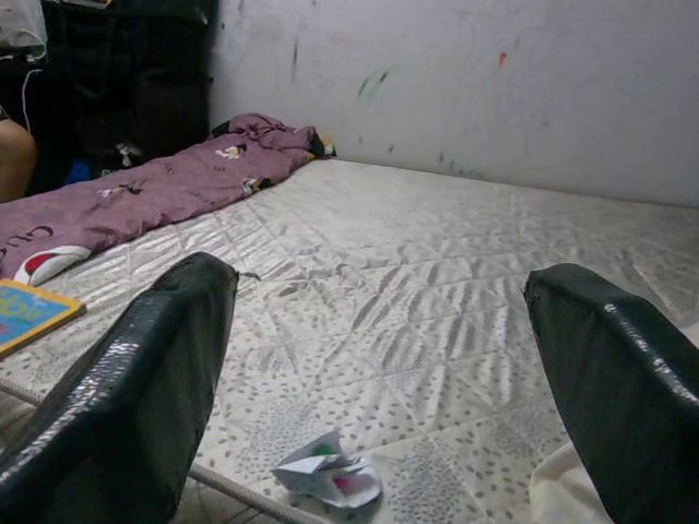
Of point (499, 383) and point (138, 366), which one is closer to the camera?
point (138, 366)

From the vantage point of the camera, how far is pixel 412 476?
1.358 ft

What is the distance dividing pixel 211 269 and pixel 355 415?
0.425 meters

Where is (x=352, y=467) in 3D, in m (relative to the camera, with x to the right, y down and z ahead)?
(0.001, 0.184, 0.388)

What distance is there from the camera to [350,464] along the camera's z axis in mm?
387

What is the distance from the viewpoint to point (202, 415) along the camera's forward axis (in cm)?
8.2

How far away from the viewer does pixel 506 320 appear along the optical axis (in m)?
0.674

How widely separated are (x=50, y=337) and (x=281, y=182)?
80.9 centimetres

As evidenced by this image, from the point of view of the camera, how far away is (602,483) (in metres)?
0.075

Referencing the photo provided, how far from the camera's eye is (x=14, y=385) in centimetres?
49.8

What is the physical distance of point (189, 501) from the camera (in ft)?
1.305

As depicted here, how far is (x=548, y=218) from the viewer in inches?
44.55

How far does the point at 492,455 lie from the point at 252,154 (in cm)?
120.9

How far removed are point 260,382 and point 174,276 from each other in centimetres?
46.4

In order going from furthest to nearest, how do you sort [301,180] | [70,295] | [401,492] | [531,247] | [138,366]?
1. [301,180]
2. [531,247]
3. [70,295]
4. [401,492]
5. [138,366]

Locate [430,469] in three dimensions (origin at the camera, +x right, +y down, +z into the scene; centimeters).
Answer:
(7.7, 20.2, 42.2)

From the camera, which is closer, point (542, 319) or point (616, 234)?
point (542, 319)

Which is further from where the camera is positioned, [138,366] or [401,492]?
[401,492]

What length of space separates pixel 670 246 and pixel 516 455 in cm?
82.3

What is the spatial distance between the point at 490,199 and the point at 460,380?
0.822 m

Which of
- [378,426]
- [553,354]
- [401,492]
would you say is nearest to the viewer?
[553,354]

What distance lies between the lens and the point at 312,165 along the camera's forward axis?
1505 millimetres

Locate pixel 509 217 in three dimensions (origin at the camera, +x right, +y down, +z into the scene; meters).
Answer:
(0.405, -0.105, 1.122)
